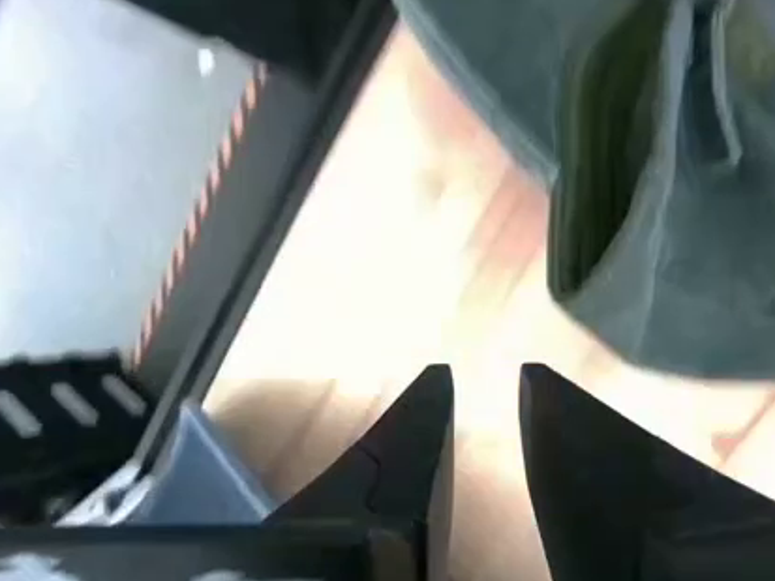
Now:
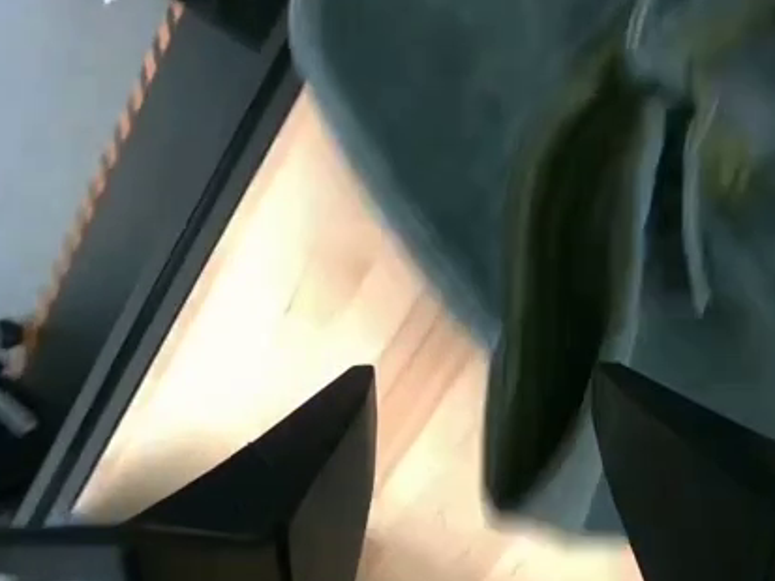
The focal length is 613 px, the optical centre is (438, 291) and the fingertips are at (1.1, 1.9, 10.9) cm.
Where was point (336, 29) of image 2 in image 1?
out of view
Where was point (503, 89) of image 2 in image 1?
[557, 6]
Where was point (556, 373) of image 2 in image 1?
[610, 186]
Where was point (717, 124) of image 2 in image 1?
[740, 10]
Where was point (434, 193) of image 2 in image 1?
[503, 75]
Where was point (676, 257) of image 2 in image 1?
[708, 117]
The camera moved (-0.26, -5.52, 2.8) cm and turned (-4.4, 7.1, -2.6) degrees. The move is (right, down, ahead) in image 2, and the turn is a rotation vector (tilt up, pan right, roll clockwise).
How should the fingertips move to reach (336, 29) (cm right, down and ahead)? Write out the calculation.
Same point in image 1: out of view, so can't triangulate
Depth: about 14.3 cm
Right of the camera = (x - centre x) * depth / focal length = (336 - 438) * 14.3 / 613 = -2.4 cm
Down from the camera = (y - centre y) * depth / focal length = (29 - 291) * 14.3 / 613 = -6.1 cm
Offset = (right, down, depth) - fingertips = (-2.4, -6.1, 14.3) - (1.1, 1.9, 10.9) = (-3.5, -8.0, 3.4) cm
Between the fingers? no
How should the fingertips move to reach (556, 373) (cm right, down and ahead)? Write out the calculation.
Same point in image 1: (610, 186)
Lens distortion: small
With the camera's turn undone = (610, 186) rotated by (4.4, -7.1, 2.6) degrees = (538, 146)
Disparity in y = 146 - 373 = -227 px
Pixels from centre = 146 - 291 = -145 px
Depth = (focal length * move down - pixels from centre * move ahead) / disparity = (613 * (-5.52) - (-145) * 2.8) / (-227) = (-3383.76 - (-406)) / (-227) = -2977.76 / (-227) = 13.1 cm
Right of the camera = (x - centre x) * depth / focal length = (556 - 438) * 13.1 / 613 = 2.5 cm
Down from the camera = (y - centre y) * depth / focal length = (373 - 291) * 13.1 / 613 = 1.8 cm
Offset = (right, down, depth) - fingertips = (2.5, 1.8, 13.1) - (1.1, 1.9, 10.9) = (1.4, -0.1, 2.2) cm
Between the fingers? no
